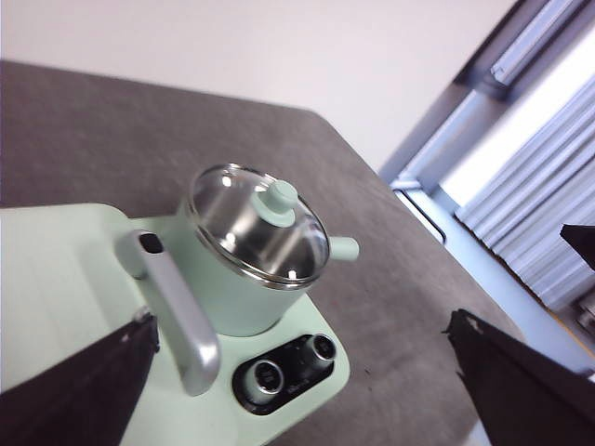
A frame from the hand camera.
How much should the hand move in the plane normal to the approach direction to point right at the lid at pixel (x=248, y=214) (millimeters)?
Left 54 mm, then down 60 mm.
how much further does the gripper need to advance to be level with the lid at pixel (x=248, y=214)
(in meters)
Roughly 0.269 m.
